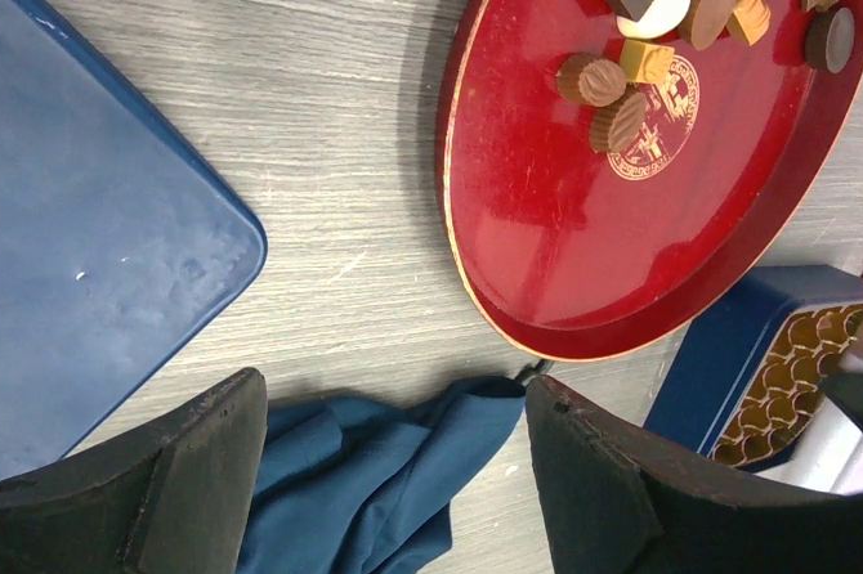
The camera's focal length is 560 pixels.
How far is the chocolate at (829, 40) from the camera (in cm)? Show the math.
True span ≈ 2.8 cm
Opposite edges: (805, 40), (853, 40)
Apparent span = 853 − 805 = 48 px
Distance = focal length × true span ÷ apparent span = 560 × 2.8 ÷ 48 = 32.7 cm
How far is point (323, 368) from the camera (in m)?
0.308
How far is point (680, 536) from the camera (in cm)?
6.6
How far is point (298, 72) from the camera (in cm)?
22.7
